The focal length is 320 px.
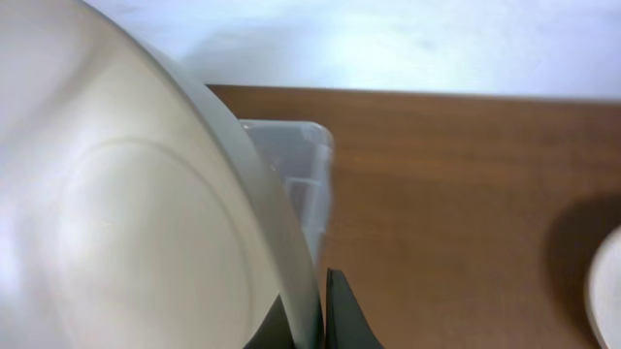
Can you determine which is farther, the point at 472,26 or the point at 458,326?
the point at 472,26

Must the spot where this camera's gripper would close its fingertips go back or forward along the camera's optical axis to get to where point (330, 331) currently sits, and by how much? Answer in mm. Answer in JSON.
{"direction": "back", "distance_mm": 32}

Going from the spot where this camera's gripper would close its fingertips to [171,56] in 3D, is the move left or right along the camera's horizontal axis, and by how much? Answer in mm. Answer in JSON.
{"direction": "left", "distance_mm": 250}

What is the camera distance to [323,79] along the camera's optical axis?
0.533m

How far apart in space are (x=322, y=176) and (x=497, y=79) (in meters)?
0.311

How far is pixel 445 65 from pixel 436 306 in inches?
12.79

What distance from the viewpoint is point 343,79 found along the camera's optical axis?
0.522 m

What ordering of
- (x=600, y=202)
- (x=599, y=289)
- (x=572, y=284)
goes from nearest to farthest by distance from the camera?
(x=599, y=289) < (x=572, y=284) < (x=600, y=202)

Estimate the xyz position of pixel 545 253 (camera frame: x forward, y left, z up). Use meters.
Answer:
(0.369, -0.282, -0.095)

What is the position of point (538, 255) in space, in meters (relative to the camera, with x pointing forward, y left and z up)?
(0.370, -0.273, -0.097)

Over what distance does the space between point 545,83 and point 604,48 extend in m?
0.069

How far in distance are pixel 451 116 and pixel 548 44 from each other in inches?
5.58

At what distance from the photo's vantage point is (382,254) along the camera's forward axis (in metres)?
0.410

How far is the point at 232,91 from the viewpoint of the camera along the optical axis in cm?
60.4

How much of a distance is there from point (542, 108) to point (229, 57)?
19.44 inches

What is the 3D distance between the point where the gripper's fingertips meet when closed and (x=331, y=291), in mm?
18

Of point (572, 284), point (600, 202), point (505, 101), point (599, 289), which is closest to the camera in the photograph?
point (599, 289)

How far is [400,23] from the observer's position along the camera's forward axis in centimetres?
40.8

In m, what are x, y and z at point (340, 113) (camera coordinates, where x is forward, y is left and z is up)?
(0.525, -0.054, 0.099)

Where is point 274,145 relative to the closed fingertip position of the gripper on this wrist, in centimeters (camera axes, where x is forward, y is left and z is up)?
(30.8, 4.3, 7.0)

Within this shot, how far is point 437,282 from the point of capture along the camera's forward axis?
0.381m

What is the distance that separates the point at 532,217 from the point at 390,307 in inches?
8.26

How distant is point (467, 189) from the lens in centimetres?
42.3

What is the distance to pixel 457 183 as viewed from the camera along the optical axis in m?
0.429

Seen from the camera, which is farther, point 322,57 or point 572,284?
point 322,57

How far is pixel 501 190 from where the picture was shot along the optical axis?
0.412 metres

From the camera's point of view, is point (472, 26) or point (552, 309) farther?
point (472, 26)
